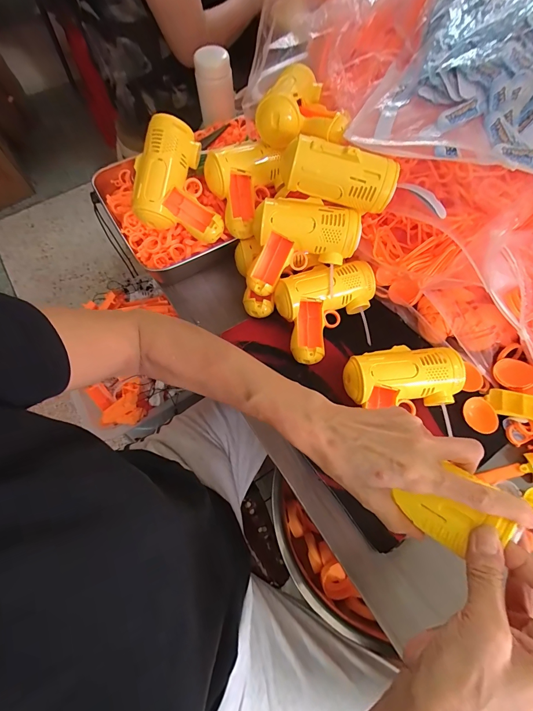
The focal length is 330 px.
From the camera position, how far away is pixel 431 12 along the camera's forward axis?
1.285 ft

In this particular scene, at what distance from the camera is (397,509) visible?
0.857 ft

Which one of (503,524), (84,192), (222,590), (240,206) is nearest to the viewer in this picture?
(503,524)

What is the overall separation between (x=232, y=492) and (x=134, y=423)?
10.07 inches

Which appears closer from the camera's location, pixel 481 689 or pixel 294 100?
pixel 481 689

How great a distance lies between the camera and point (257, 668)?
15.86 inches

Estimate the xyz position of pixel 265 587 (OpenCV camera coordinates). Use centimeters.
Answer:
(-0.2, 33.6, 47.1)

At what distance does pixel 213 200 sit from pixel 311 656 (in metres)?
0.629

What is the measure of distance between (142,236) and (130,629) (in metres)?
0.442

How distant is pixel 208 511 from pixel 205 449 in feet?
0.494

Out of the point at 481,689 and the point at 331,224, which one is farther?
the point at 331,224

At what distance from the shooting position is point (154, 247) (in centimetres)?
46.0

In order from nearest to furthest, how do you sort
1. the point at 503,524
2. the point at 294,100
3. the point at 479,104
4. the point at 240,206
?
1. the point at 503,524
2. the point at 479,104
3. the point at 294,100
4. the point at 240,206

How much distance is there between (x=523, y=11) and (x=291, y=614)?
757mm

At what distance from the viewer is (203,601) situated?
25.7 centimetres

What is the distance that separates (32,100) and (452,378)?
2500 mm

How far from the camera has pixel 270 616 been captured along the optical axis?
0.444 meters

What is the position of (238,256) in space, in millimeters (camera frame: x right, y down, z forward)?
(-39, -141, 463)

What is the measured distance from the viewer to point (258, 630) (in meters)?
0.428

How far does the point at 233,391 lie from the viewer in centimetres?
28.8

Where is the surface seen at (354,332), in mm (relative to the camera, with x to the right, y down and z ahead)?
(124, -33, 456)

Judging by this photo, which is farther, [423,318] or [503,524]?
[423,318]

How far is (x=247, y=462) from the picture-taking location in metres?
0.516
